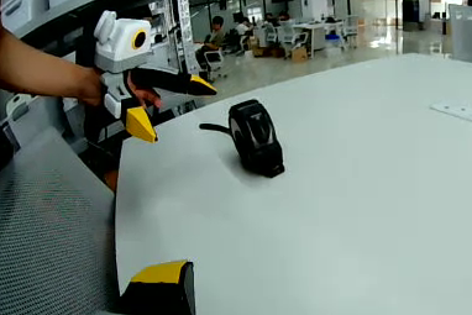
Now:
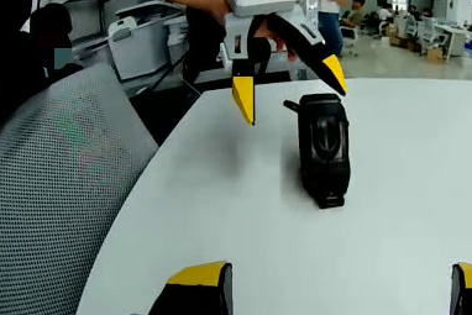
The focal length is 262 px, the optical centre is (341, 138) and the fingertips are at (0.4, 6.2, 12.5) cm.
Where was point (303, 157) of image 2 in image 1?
[243, 150]
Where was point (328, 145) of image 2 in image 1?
[263, 131]
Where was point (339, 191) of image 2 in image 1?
[279, 162]
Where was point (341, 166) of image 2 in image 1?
[274, 144]
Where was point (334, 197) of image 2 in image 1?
[277, 166]
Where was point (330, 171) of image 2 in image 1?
[268, 150]
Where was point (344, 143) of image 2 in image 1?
[271, 129]
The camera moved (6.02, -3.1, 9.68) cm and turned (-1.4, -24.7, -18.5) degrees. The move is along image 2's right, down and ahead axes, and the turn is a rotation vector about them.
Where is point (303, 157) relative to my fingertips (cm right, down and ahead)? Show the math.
Same point in image 1: (243, 150)
Lens distortion: too large to triangulate
Depth by eye ≈ 24.6 cm
Right of the camera = (x − centre x) × depth / focal length = (303 − 341) × 24.6 / 262 = -3.6 cm
Down from the camera = (y − centre y) × depth / focal length = (157 − 138) × 24.6 / 262 = 1.8 cm
From the fingertips = (right, down, depth) − fingertips = (-3.6, 1.8, 24.6) − (0.4, 6.2, 12.5) = (-4.0, -4.4, 12.1) cm
Would closing now pinch that exact spot? no
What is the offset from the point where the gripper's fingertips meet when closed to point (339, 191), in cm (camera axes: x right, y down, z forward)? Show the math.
Same point in image 1: (279, 162)
Lens distortion: small
Without the rotation = (279, 162) rotated by (1.4, 24.7, 18.5) degrees = (388, 153)
Parallax in x = 388 − 339 = 49 px
Pixels from centre = 388 − 341 = 47 px
Depth = (focal length × move right − pixels from centre × move ahead) / parallax = (262 × 6.02 − 47 × 9.68) / 49 = (1577.24 − 454.96) / 49 = 1122.28 / 49 = 22.9 cm
Right of the camera ≈ -0.2 cm
Down from the camera ≈ 4.8 cm
From the fingertips = (right, down, depth) − fingertips = (-0.2, 4.8, 22.9) − (0.4, 6.2, 12.5) = (-0.6, -1.4, 10.4) cm
Would closing now pinch that exact spot? no
